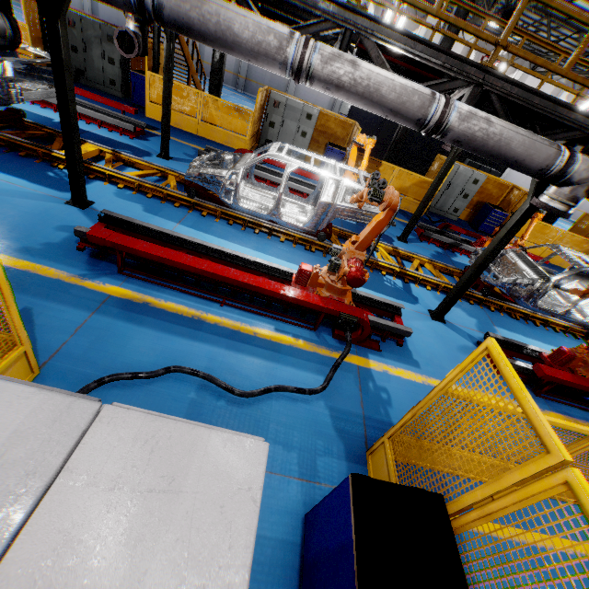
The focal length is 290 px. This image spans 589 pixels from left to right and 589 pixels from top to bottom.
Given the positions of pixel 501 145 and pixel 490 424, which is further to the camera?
pixel 501 145

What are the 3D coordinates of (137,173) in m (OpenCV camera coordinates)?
(-3.86, -2.98, 7.25)

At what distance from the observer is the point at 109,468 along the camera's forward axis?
1.03 m

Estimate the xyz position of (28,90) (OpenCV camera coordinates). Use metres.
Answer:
(-6.18, -4.74, 6.85)

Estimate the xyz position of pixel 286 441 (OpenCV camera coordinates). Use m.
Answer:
(-0.09, 1.77, 3.56)

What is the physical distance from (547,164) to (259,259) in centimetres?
470

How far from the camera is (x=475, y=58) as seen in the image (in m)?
22.0

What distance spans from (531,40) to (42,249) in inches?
431

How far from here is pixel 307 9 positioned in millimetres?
3859

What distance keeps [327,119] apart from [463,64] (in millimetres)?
9822

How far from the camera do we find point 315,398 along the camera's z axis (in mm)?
4141

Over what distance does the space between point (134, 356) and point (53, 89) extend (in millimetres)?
7535

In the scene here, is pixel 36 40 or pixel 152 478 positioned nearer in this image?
pixel 152 478

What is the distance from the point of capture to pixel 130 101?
40.4ft

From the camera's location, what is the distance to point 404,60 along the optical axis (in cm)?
507

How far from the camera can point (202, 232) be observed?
6.47 meters

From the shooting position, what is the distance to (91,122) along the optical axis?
924 centimetres

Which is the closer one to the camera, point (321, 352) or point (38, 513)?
point (38, 513)

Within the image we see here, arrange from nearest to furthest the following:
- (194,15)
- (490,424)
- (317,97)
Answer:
(490,424) → (194,15) → (317,97)

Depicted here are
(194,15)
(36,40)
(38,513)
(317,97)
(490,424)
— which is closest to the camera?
(38,513)

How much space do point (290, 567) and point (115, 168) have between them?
864 centimetres

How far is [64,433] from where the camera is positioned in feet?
3.51

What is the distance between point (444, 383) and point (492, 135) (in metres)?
3.58
